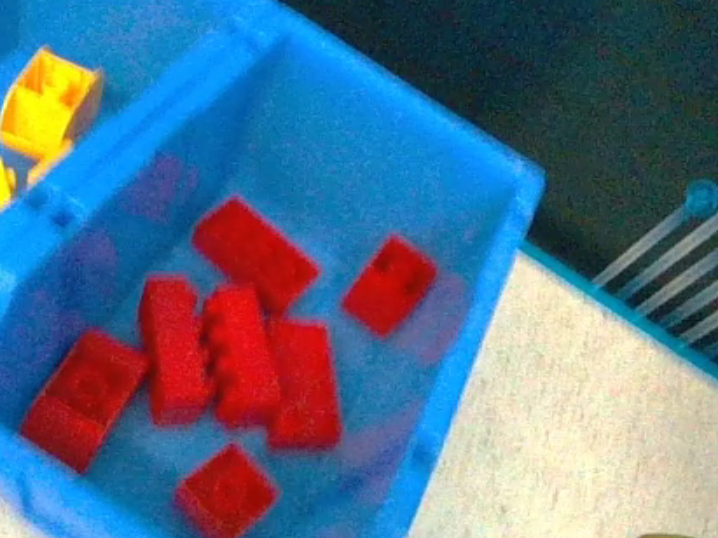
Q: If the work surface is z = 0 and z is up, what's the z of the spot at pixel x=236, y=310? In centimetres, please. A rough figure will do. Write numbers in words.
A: Four centimetres
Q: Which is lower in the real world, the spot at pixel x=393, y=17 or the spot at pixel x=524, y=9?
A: The spot at pixel x=393, y=17
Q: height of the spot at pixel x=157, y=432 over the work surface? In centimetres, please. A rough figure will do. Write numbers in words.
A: Zero centimetres
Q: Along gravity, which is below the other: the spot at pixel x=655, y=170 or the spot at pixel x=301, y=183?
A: The spot at pixel x=301, y=183
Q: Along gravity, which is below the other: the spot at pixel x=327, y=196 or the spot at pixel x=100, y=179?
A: The spot at pixel x=327, y=196
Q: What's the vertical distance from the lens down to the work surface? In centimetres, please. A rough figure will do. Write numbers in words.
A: Thirty centimetres
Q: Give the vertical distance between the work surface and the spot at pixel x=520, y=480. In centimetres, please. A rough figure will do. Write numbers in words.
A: Zero centimetres
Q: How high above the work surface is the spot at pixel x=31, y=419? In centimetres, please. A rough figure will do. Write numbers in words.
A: Two centimetres
